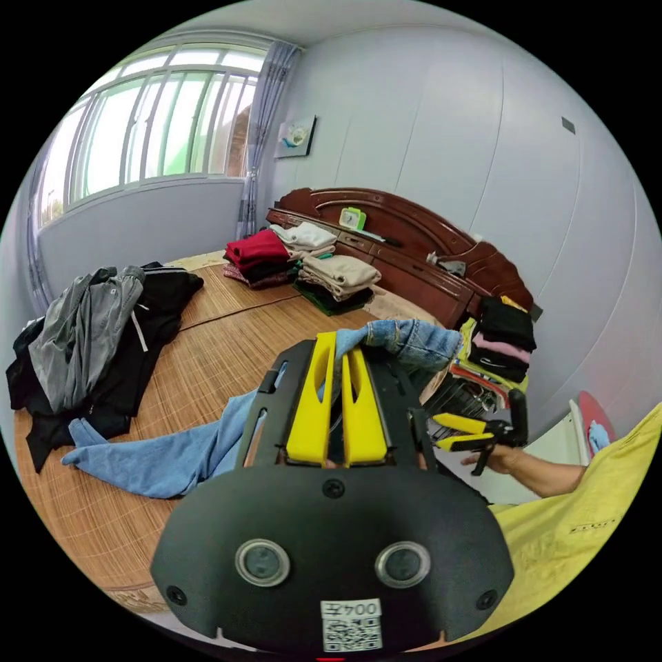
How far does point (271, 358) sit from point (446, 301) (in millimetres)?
866

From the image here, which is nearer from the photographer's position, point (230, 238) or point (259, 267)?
point (259, 267)

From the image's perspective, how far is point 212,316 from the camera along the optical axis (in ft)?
2.276

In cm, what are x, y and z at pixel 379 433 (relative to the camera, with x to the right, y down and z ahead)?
(1.7, 3.6, 6.8)

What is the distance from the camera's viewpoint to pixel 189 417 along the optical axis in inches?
15.35

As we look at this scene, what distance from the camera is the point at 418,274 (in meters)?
0.962

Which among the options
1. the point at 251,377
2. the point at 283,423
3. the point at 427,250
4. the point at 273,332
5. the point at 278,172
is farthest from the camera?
the point at 278,172

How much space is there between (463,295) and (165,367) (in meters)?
1.271

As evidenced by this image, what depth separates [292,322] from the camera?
79.0 centimetres

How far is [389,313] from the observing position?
0.971 meters

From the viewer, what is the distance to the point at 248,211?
1.698 meters

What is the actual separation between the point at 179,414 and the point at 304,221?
1489mm

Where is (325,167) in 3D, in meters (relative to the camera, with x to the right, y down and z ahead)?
(-0.076, -1.378, 1.225)

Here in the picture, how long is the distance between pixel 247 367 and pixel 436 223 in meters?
1.181

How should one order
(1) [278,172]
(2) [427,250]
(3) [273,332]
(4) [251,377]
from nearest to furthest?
(4) [251,377], (3) [273,332], (2) [427,250], (1) [278,172]

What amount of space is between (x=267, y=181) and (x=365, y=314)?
1931 mm

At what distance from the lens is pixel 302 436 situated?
0.216 ft

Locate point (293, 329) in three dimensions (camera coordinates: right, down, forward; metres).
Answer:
(-0.164, -0.031, 0.752)

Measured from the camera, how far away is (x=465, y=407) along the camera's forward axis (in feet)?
2.656

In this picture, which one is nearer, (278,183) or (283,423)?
(283,423)

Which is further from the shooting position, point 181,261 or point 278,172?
point 278,172

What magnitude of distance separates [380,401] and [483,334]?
825 mm

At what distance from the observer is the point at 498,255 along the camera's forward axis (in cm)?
75.6
